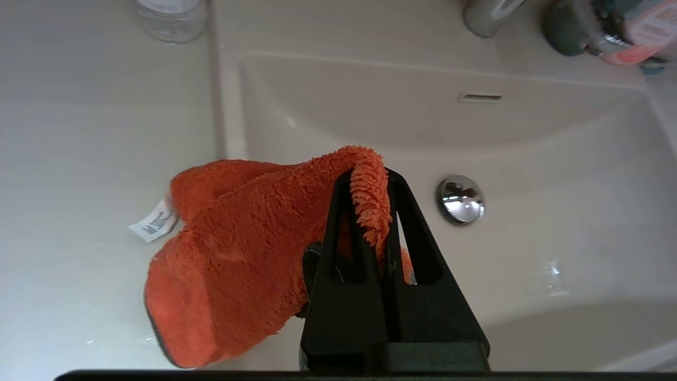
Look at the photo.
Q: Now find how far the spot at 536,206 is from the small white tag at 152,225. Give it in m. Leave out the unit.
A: 0.493
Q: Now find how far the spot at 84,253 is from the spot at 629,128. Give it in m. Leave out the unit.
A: 0.682
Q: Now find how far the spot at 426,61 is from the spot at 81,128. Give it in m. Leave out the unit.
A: 0.330
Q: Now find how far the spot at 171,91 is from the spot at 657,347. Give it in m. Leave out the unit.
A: 0.593
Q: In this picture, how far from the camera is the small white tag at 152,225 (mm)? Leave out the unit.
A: 277
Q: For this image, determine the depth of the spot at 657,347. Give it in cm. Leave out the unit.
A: 38.9
